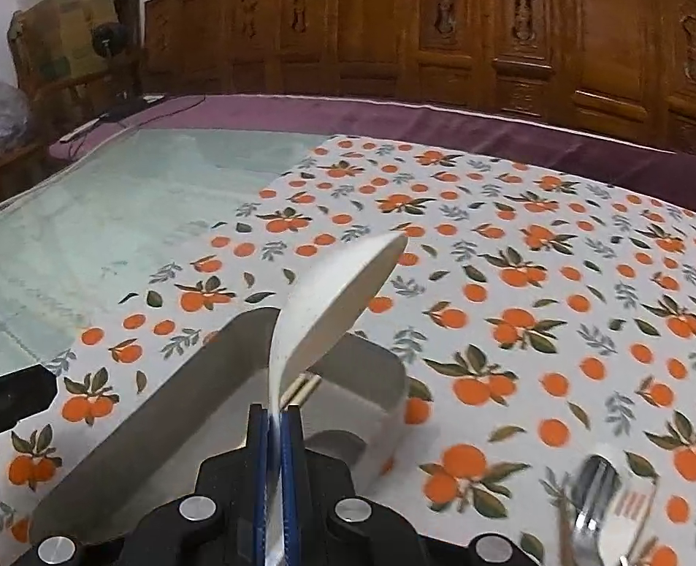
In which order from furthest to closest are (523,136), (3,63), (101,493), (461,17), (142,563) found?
(3,63)
(461,17)
(523,136)
(101,493)
(142,563)

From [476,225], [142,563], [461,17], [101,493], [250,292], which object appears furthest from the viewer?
[461,17]

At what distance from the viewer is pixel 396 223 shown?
1.524ft

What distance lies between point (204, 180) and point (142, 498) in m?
0.477

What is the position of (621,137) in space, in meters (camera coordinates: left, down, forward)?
(-0.720, -0.376, 0.963)

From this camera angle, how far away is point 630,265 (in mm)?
387

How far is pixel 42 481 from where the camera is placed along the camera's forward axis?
23.4 centimetres

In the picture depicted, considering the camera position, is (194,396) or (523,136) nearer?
(194,396)

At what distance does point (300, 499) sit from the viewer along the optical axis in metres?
0.082

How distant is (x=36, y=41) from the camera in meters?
1.396

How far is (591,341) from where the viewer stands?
31.6cm

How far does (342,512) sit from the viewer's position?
76mm

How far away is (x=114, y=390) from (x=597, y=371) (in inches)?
14.36

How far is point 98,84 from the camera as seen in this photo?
59.00 inches

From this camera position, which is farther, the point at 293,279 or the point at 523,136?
the point at 523,136

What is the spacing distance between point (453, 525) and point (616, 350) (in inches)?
7.60

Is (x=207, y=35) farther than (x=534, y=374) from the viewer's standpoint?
Yes

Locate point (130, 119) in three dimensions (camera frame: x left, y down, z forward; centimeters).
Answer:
(76.8, -61.2, 142.7)

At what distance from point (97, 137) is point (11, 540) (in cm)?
138.9

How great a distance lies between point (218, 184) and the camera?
23.06 inches

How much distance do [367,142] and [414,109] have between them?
22.18 inches

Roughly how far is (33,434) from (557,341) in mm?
408

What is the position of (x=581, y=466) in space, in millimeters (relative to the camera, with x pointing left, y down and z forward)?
(-149, 108, 235)
